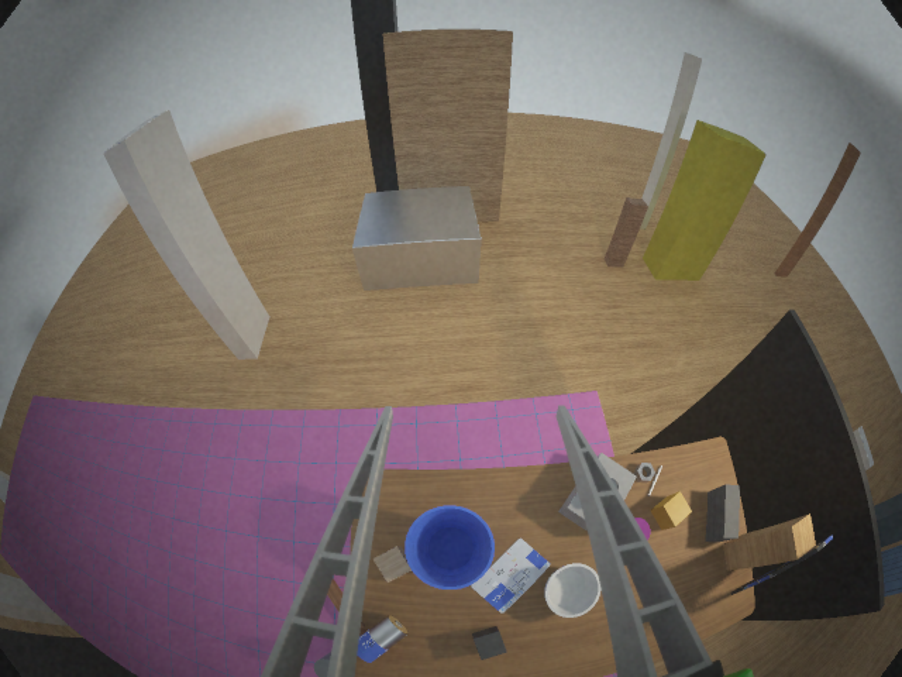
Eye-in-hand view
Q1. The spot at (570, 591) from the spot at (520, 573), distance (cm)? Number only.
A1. 6.8

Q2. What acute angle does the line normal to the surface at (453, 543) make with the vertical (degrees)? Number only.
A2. 0

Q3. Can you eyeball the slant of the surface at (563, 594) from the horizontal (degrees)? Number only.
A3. 0

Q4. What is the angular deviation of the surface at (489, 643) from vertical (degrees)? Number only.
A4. 89

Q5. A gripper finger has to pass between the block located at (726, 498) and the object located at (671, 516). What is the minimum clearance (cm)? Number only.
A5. 5.6

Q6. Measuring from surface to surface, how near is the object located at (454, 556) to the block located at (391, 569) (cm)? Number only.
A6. 1.5

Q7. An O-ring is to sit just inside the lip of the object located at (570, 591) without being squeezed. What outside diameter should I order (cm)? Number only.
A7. 6.1

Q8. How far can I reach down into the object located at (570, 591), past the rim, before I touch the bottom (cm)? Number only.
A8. 2.7

